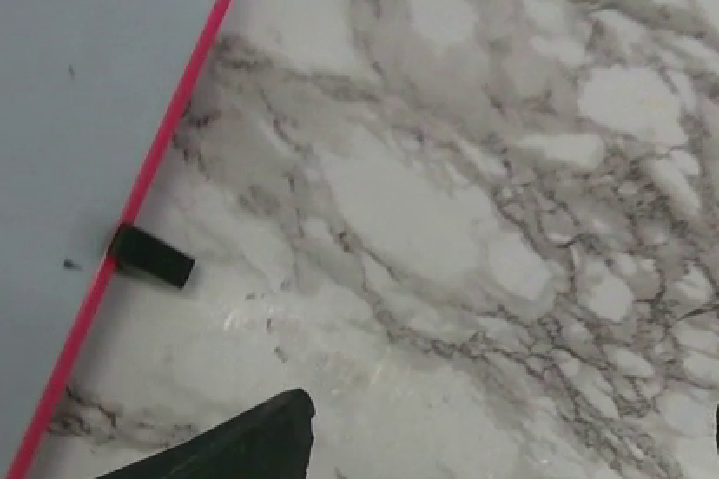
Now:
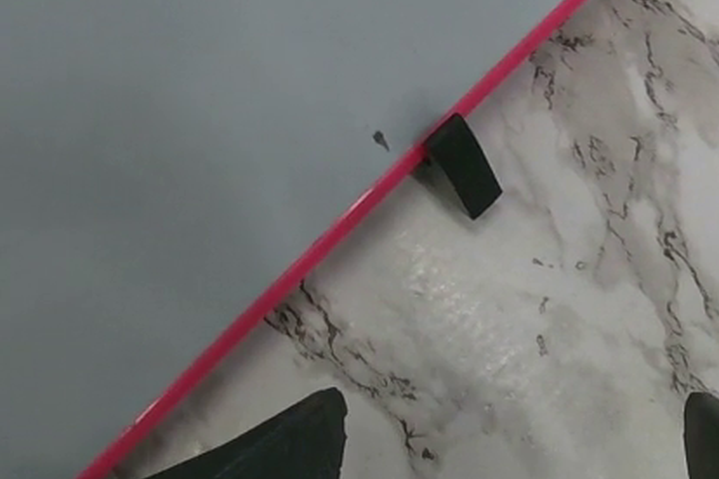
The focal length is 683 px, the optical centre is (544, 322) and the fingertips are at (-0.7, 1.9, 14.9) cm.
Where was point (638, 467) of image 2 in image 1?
[390, 408]
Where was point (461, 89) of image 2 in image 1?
[122, 198]
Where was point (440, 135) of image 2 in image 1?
[118, 244]
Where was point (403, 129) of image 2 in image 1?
[88, 247]
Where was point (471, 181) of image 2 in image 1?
[164, 263]
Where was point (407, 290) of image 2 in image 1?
[158, 360]
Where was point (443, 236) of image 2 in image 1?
[167, 310]
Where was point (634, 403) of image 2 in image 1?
[368, 365]
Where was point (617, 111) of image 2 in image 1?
[263, 160]
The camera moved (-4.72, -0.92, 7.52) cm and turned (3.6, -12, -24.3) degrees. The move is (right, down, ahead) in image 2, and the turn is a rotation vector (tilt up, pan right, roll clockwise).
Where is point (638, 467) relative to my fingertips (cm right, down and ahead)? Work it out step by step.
Match in image 1: (390, 408)
Lens distortion: small
Corrected for the turn = (390, 408) rotated by (-3.6, 12, 24.3) degrees = (501, 407)
Disparity in x = 501 - 638 = -137 px
Pixels from centre = 501 - 544 = -43 px
Depth = (focal length × move right - pixels from centre × move ahead) / disparity = (683 × (-4.72) - (-43) × 7.52) / (-137) = (-3223.76 - (-323.36)) / (-137) = -2900.4 / (-137) = 21.2 cm
Right of the camera = (x - centre x) × depth / focal length = (638 - 544) × 21.2 / 683 = 2.9 cm
Down from the camera = (y - centre y) × depth / focal length = (467 - 322) × 21.2 / 683 = 4.5 cm
From the fingertips = (right, down, depth) - fingertips = (2.9, 4.5, 21.2) - (-0.7, 1.9, 14.9) = (3.6, 2.6, 6.3) cm
Is that point where the fingertips would close? no
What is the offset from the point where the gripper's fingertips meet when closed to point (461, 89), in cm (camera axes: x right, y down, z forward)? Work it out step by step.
Match in image 1: (122, 198)
Lens distortion: small
Corrected for the turn = (122, 198) rotated by (-3.6, 12, 24.3) degrees = (368, 132)
Disparity in x = 368 - 461 = -93 px
Pixels from centre = 368 - 544 = -176 px
Depth = (focal length × move right - pixels from centre × move ahead) / disparity = (683 × (-4.72) - (-176) × 7.52) / (-93) = (-3223.76 - (-1323.52)) / (-93) = -1900.24 / (-93) = 20.4 cm
Right of the camera = (x - centre x) × depth / focal length = (461 - 544) × 20.4 / 683 = -2.5 cm
Down from the camera = (y - centre y) × depth / focal length = (89 - 322) × 20.4 / 683 = -7.0 cm
From the fingertips = (right, down, depth) - fingertips = (-2.5, -7.0, 20.4) - (-0.7, 1.9, 14.9) = (-1.8, -8.9, 5.5) cm
Is that point where the fingertips would close? no
